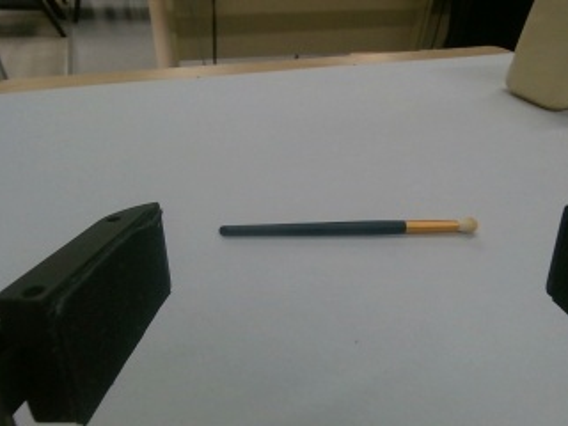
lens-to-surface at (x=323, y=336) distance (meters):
0.178
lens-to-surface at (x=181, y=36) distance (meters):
1.514
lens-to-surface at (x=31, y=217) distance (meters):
0.236
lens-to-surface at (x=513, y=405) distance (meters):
0.152
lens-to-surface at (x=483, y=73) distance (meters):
0.497
